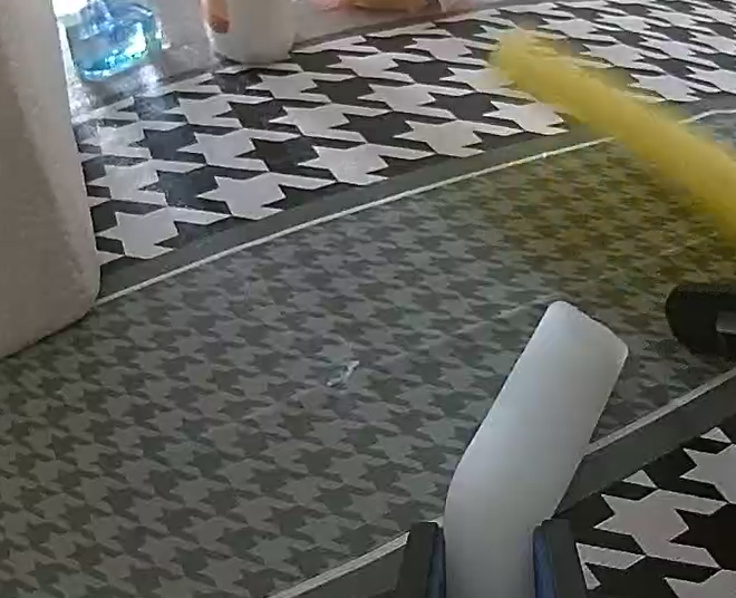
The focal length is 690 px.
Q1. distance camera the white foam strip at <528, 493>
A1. Roughly 12.0 centimeters from the viewpoint.

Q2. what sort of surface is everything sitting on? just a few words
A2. a houndstooth-patterned covering

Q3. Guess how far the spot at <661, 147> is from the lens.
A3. 17.5 centimeters.

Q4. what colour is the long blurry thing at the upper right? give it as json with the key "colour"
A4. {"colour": "yellow"}

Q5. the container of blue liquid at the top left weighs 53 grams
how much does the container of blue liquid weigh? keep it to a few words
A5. 53 grams

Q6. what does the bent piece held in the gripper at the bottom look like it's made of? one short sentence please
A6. it looks like it's made of a soft foam or plastic.

